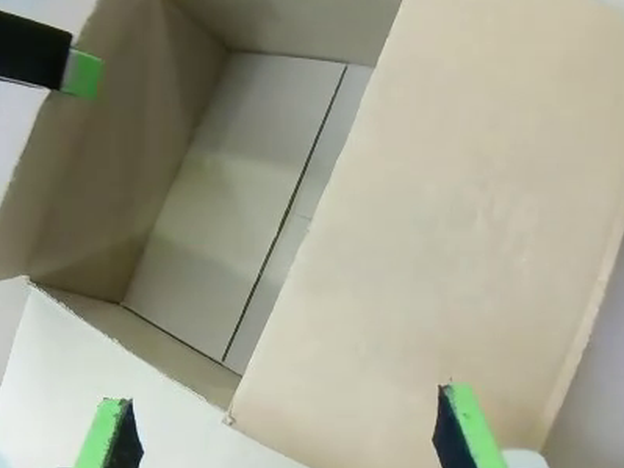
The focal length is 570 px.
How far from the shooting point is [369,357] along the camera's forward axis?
22.0cm

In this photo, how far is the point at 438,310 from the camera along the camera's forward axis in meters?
0.219

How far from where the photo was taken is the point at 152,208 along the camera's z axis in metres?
0.462

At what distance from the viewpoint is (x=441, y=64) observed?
0.232 m

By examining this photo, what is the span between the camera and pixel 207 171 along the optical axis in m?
0.458

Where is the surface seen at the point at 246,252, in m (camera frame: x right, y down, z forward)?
(-0.049, 0.014, 0.418)

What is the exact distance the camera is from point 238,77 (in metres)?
0.470

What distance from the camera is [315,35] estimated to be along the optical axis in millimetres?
397

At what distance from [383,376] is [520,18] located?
6.52 inches

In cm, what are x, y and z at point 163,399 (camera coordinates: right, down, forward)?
(-8.2, 9.3, 29.9)

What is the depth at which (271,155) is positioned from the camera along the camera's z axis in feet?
1.416

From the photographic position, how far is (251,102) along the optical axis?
45.6 cm

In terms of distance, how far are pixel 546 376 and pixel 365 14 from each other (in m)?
0.241

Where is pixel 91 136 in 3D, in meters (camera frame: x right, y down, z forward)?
(-0.160, -0.072, 0.387)

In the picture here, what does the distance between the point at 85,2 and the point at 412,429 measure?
25.43 inches

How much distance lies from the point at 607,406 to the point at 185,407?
238 millimetres

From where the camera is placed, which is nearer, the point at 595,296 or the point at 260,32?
the point at 595,296

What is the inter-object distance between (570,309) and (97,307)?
33.2 cm

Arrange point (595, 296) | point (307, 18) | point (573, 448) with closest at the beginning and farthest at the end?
point (595, 296), point (573, 448), point (307, 18)

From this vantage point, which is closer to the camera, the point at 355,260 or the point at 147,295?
the point at 355,260

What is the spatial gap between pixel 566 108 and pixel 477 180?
5.2cm

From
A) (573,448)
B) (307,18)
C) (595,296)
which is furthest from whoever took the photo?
(307,18)

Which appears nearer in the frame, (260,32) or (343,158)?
(343,158)
